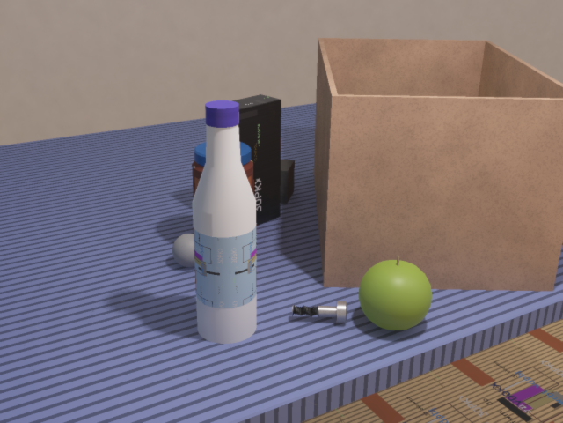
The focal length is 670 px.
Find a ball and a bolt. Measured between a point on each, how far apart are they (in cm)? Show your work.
Ball: pixel (184, 250), depth ~ 78.0 cm
Bolt: pixel (324, 311), depth ~ 68.7 cm
Gap in the image plane ~ 16.7 cm
Depth gap = 78.0 - 68.7 = 9.3 cm
Total distance = sqrt(gap in the image plane**2 + depth gap**2) = sqrt(16.7**2 + 9.3**2) = 19.1 cm
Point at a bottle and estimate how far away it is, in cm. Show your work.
Position in the image: (224, 233)
Edges: (223, 100), (223, 343)
Apparent size = 343 - 100 = 243 px
Actual size ~ 23.5 cm
Depth = focal length * actual size / apparent size = 670 * 23.5 / 243 = 64.8 cm
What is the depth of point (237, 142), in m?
0.601
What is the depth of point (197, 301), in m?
0.659
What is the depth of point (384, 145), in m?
0.696
